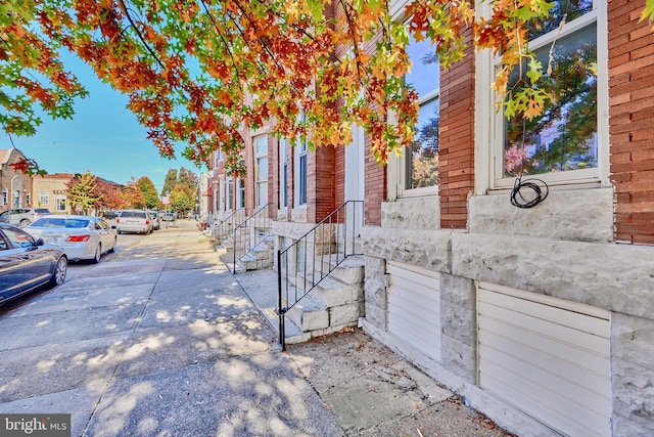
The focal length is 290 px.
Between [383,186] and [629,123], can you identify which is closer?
[629,123]

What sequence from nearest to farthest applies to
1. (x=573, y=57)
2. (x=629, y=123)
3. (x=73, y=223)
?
(x=629, y=123) < (x=573, y=57) < (x=73, y=223)

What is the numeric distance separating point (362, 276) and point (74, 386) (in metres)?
3.57

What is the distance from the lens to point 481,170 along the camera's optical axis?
9.51 feet

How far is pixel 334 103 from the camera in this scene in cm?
588

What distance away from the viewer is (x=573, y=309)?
2201 mm

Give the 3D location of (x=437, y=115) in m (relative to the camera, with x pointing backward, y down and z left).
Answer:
(-3.67, -1.30, -1.39)

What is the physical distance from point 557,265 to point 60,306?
24.3 ft

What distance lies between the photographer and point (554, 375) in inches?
91.7

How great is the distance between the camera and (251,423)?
2537mm

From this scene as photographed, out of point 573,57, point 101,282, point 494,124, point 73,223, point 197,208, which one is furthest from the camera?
point 197,208

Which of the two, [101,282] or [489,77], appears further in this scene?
[101,282]

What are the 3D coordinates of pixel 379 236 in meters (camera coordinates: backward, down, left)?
(-4.11, 0.26, -0.74)

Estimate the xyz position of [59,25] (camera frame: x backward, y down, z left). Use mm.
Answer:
(-3662, -2420, 3349)

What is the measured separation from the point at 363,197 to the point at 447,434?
3.69 m

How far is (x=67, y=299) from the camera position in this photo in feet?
18.9

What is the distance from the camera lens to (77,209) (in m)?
27.5

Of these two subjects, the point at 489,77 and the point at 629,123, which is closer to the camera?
the point at 629,123

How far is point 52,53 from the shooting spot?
13.4ft

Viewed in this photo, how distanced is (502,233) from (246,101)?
10.9 m

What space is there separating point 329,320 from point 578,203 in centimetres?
321

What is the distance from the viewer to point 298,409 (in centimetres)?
272

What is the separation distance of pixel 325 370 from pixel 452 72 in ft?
11.8
